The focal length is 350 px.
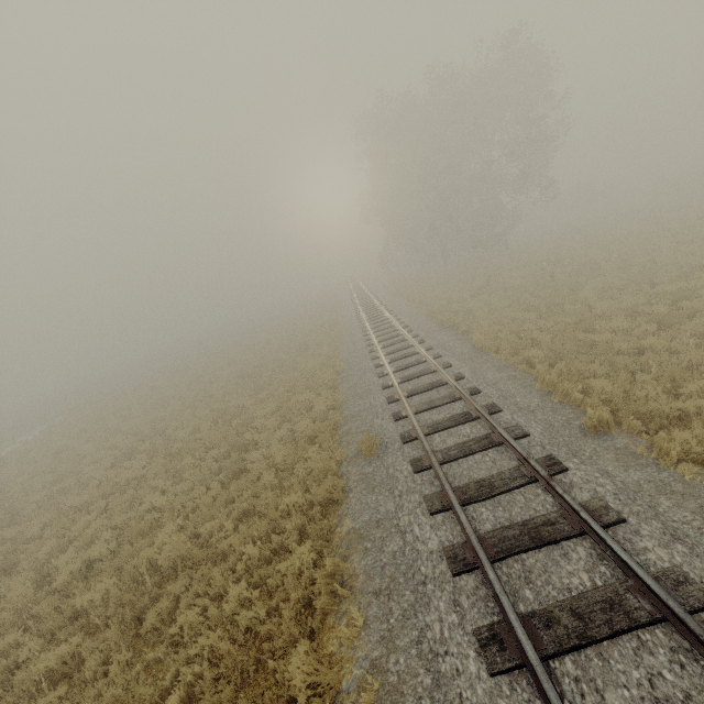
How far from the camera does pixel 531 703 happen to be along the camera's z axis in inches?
136

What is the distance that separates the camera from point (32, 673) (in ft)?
19.7

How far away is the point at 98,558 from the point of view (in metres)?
9.14

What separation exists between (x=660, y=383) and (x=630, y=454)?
299 centimetres

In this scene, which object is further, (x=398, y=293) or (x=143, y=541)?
(x=398, y=293)

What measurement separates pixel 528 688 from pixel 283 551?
16.9ft

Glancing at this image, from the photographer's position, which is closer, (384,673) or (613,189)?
(384,673)

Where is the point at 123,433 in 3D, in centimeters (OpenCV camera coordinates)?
(-1254, 450, 1934)

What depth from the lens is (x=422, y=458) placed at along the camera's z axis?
761cm

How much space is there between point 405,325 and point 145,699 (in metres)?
16.7

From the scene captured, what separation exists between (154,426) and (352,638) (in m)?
17.7

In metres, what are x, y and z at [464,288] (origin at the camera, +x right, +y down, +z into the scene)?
(8.20, -4.60, 25.61)

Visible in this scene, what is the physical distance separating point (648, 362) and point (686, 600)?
697cm

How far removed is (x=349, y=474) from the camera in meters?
8.49

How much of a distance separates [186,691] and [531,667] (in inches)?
193

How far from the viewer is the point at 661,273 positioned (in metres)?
15.0

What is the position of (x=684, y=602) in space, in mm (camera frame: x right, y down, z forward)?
(3534, 2658, 3738)

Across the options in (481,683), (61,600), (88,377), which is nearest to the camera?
(481,683)

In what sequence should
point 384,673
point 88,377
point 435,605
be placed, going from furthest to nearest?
point 88,377 > point 435,605 > point 384,673

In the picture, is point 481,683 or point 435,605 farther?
point 435,605

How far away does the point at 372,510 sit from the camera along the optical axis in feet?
22.7

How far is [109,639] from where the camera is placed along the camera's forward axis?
6.16 meters

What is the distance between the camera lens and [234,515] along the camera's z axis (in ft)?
29.1
